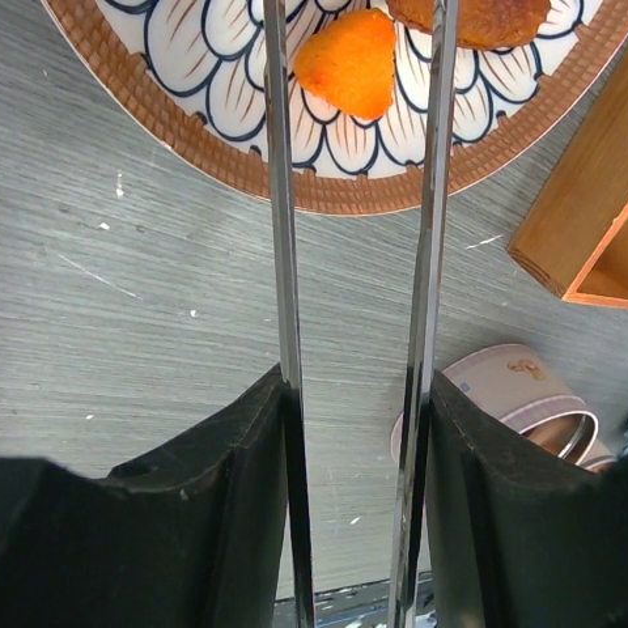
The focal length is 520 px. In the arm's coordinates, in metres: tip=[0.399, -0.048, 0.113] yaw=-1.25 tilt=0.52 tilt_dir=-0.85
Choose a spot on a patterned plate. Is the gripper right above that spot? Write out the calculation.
Patterned plate: at (181, 62)
Where the gripper would land: (251, 225)
Error right in the image ≈ -0.020 m
Error up in the image ≈ 0.071 m
Image right, in the arm's axes = (cos(yaw), sin(yaw)) = (cos(-1.25), sin(-1.25)) = (0.315, -0.949)
Image up, in the arm's axes = (-sin(yaw), cos(yaw)) = (0.949, 0.315)
Move = error right · image right + error up · image up = -0.020 · (0.315, -0.949) + 0.071 · (0.949, 0.315) = (0.061, 0.041) m
Goal = tip + move = (0.399, -0.048) + (0.061, 0.041) = (0.460, -0.007) m
Length of the move = √(0.061² + 0.041²) = 0.073 m
Lined up (within 0.02 m)? 0.073 ≥ 0.02, so no
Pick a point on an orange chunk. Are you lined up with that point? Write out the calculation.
Orange chunk: at (343, 64)
Where the gripper would land: (251, 225)
Error right in the image ≈ 0.030 m
Error up in the image ≈ 0.066 m
Image right, in the arm's axes = (cos(yaw), sin(yaw)) = (cos(-1.25), sin(-1.25)) = (0.315, -0.949)
Image up, in the arm's axes = (-sin(yaw), cos(yaw)) = (0.949, 0.315)
Move = error right · image right + error up · image up = 0.030 · (0.315, -0.949) + 0.066 · (0.949, 0.315) = (0.072, -0.008) m
Goal = tip + move = (0.399, -0.048) + (0.072, -0.008) = (0.471, -0.056) m
Length of the move = √(0.072² + (-0.008)²) = 0.072 m
Lined up (within 0.02 m)? 0.072 ≥ 0.02, so no
